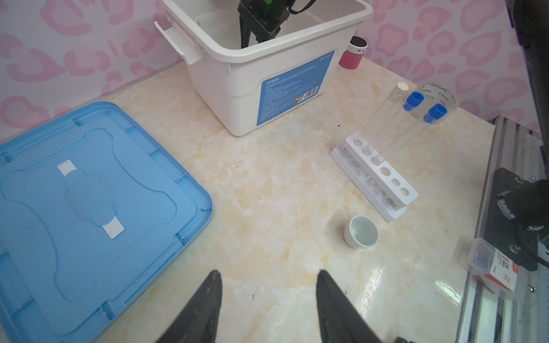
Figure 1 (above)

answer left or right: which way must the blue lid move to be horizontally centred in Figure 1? left
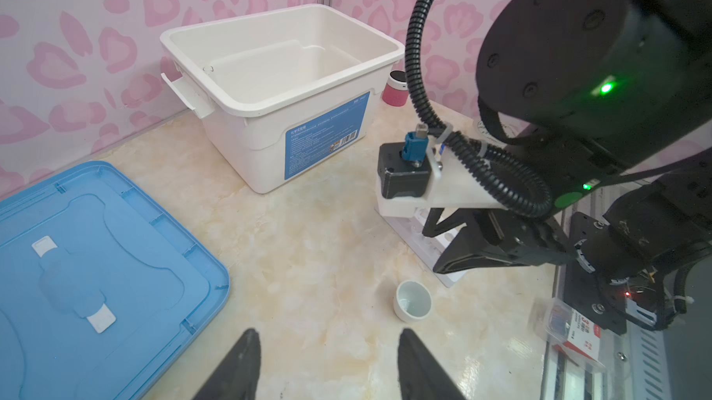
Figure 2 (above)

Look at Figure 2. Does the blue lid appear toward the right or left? left
